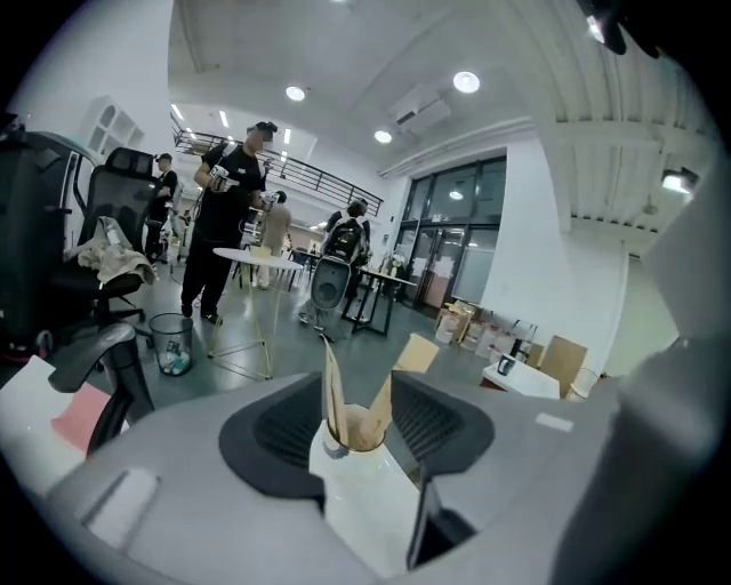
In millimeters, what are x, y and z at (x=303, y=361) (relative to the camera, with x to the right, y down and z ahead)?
(-439, 534, 1189)

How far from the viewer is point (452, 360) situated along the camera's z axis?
6.456ft

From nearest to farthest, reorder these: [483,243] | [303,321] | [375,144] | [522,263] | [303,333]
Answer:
[303,333], [303,321], [522,263], [483,243], [375,144]

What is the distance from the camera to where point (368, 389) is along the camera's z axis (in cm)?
109.9

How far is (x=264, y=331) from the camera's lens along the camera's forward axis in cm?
138.5

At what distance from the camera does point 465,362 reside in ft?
6.531

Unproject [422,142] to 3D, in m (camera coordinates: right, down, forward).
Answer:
(1.935, -4.808, 4.447)

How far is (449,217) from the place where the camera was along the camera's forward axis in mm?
4244

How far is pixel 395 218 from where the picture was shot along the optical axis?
568.2cm

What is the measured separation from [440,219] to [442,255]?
106.6 centimetres

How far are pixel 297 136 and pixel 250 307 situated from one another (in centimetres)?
652.7

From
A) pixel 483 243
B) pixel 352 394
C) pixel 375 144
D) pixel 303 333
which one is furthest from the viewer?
pixel 375 144

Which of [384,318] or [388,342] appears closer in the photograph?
[388,342]

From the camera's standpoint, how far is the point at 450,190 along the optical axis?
4361mm

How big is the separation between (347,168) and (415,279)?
4.680 meters

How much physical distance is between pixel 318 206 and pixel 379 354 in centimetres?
552.4

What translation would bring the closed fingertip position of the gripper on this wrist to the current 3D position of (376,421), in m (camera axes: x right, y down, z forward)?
(0.010, 0.113, 0.078)

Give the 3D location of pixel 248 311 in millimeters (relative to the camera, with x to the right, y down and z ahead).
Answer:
(-1214, 231, 1640)

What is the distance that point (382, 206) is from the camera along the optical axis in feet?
21.034

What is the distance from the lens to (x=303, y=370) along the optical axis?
1.089m

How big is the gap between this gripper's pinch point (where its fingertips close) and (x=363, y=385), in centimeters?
119.0

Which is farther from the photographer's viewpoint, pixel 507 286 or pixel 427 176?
pixel 427 176

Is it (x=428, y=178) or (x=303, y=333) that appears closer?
(x=303, y=333)

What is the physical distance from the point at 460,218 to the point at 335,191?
4199 millimetres

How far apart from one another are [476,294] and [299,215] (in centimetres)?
573.8

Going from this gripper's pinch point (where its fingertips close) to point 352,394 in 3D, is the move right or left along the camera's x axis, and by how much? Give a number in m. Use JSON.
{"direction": "left", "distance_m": 0.073}

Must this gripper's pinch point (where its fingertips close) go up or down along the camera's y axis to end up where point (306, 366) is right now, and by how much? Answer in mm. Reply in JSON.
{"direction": "down", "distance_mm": 498}
